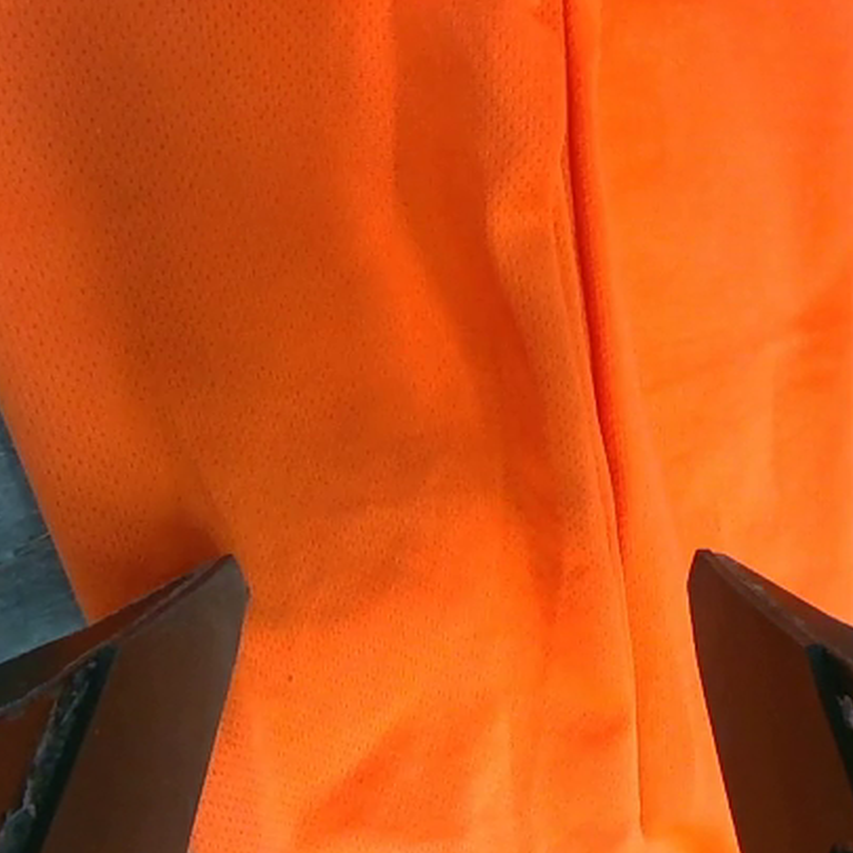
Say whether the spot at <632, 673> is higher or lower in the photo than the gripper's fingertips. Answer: lower
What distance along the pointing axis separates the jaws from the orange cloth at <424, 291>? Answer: 0.044 m
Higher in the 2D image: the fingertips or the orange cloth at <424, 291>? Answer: the orange cloth at <424, 291>
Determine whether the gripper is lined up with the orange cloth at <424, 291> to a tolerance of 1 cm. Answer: no
